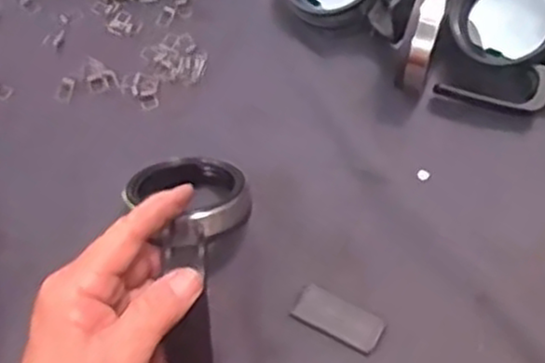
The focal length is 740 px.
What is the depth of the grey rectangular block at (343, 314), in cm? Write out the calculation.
Edge pixels: (299, 298), (379, 339)
Physical size ≈ 5.0 cm
Apparent size = √((379 − 299)² + (339 − 298)²) = 90 px
Depth = focal length × physical size / apparent size = 740 × 5.0 / 90 = 41.1 cm
